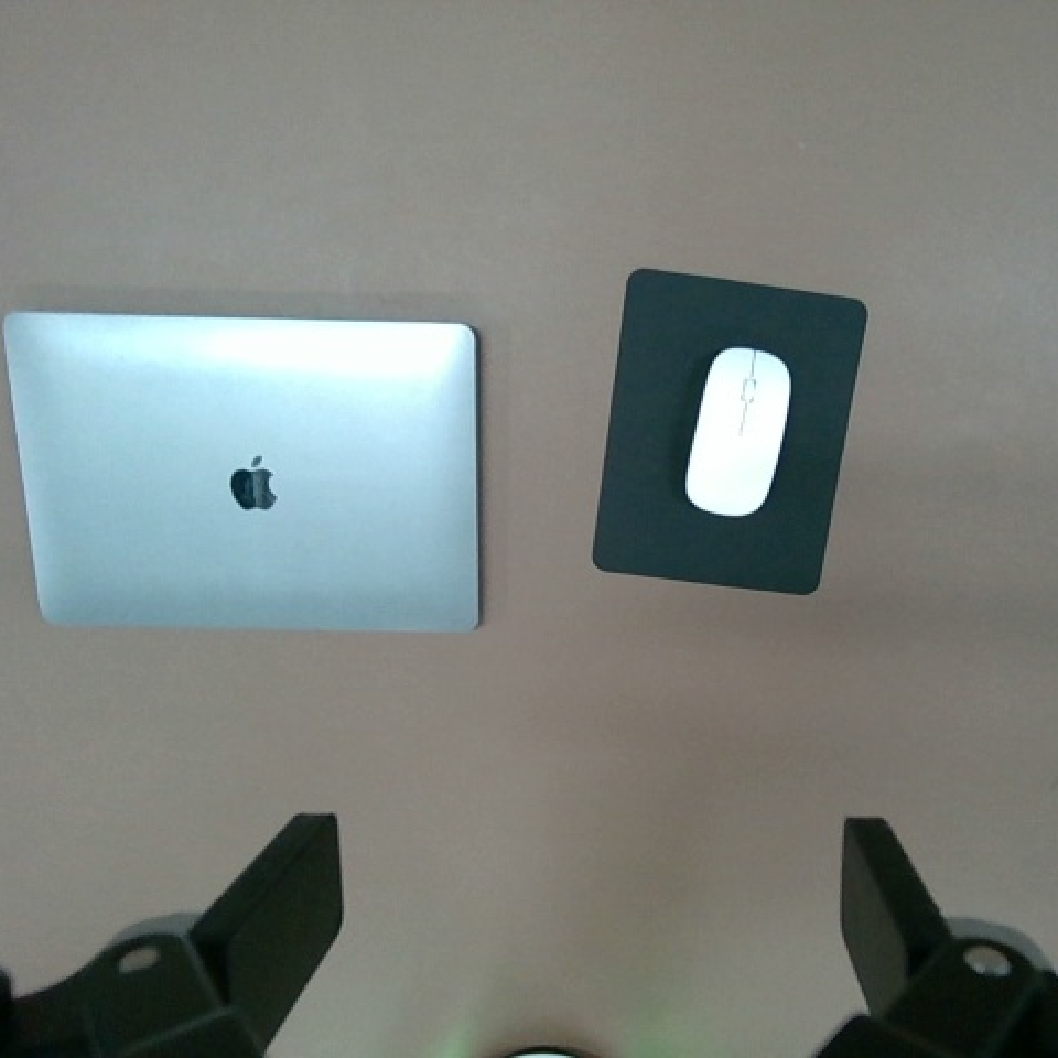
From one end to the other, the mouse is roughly 111 mm.
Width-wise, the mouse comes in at 58 mm.
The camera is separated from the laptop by 576 mm.
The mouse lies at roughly 570 mm from the camera.
